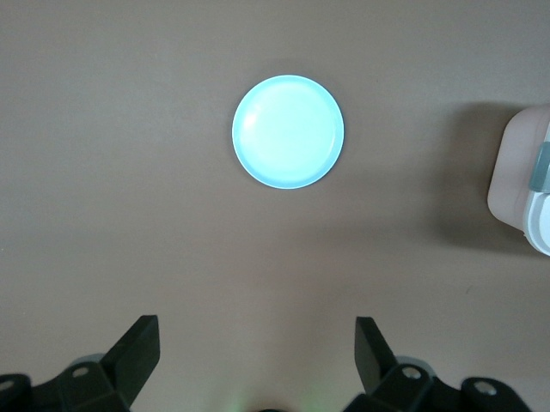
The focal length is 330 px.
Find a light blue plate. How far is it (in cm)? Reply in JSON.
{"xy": [287, 122], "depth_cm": 56.1}
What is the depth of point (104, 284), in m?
0.630
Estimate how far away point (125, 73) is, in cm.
55.3
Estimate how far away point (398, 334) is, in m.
0.645
